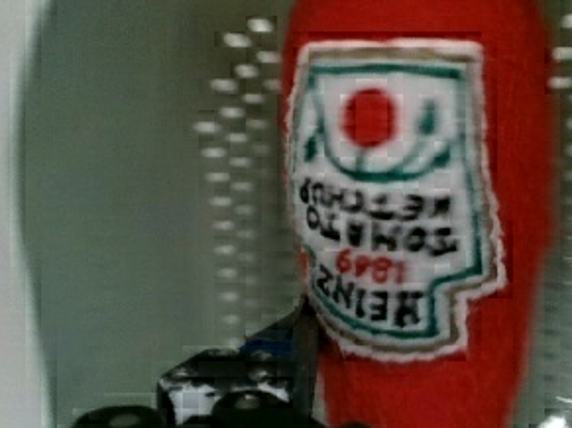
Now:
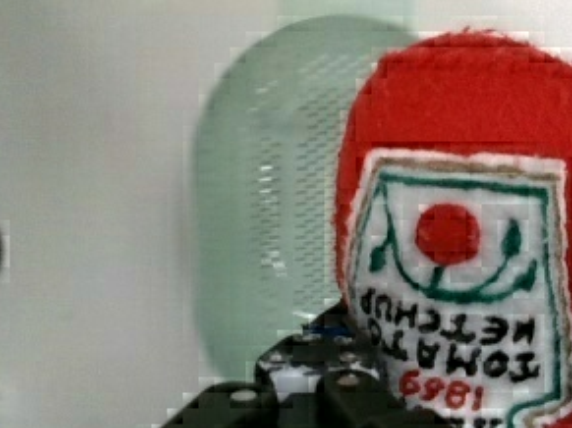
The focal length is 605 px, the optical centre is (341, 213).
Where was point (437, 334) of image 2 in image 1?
moved
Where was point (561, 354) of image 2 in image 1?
moved
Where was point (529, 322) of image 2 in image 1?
moved
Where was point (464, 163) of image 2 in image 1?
moved
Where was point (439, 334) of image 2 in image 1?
moved
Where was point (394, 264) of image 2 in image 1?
moved
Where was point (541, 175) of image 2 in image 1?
moved
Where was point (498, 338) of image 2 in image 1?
moved
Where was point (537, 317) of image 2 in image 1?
moved
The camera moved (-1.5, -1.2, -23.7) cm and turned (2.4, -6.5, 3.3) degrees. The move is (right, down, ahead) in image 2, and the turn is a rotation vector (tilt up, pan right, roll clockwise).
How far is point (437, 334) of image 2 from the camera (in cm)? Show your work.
Same point in image 1: it moved, so can't triangulate
Depth by eye ~ 13.2 cm
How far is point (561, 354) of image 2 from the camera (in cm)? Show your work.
Same point in image 1: it moved, so can't triangulate
Depth by eye ~ 13.4 cm
